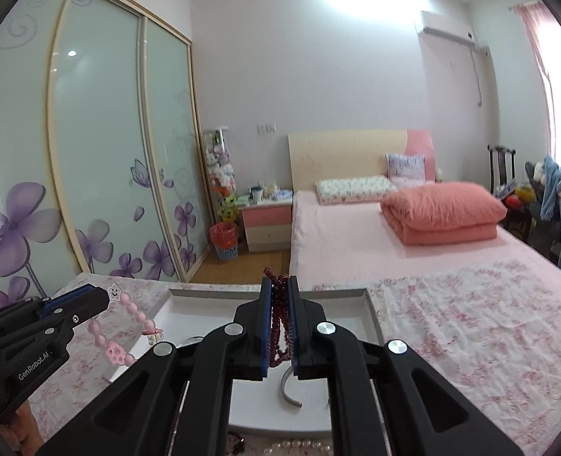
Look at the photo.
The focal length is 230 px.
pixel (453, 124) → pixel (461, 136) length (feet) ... 0.6
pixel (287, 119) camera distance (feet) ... 6.6
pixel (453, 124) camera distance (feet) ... 5.9
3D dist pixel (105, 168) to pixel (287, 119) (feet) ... 5.3
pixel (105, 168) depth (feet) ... 3.2
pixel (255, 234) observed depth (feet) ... 6.8
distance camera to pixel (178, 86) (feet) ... 5.4
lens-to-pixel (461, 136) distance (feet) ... 6.0
